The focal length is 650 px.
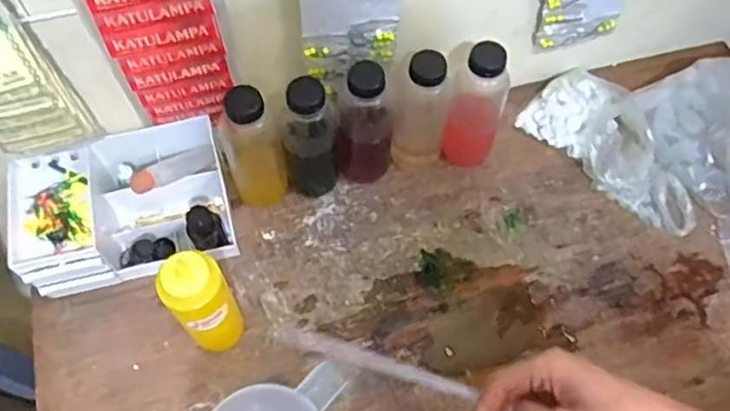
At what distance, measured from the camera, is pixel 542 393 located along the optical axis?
0.485 meters

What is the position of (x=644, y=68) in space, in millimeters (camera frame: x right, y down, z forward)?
(392, -192, 907)

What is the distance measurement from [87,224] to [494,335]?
0.477 m

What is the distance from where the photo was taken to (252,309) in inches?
30.14

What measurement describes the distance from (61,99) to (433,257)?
450mm

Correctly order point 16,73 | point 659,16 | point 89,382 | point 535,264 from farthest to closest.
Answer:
point 659,16, point 535,264, point 89,382, point 16,73

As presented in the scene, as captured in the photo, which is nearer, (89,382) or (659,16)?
(89,382)

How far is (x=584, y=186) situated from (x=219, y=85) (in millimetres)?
481

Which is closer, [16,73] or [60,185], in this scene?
[16,73]

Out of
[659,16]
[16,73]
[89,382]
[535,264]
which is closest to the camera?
[16,73]

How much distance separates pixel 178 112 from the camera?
73.2 cm

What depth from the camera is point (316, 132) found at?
2.318 ft

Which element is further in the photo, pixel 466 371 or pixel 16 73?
pixel 466 371

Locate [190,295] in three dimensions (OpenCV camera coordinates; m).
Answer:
(-0.158, 0.081, 0.586)

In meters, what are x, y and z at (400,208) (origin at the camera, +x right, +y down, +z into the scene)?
(0.045, 0.004, 0.829)

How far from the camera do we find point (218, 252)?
76.8cm

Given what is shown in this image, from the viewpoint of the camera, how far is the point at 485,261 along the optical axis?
0.796m

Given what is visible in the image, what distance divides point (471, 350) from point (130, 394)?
1.272 ft

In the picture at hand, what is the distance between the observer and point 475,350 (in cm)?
75.1

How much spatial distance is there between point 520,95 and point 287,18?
372 millimetres

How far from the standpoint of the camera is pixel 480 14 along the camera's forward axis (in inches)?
29.71

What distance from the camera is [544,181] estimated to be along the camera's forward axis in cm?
85.3

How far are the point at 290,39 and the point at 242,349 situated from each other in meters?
0.354
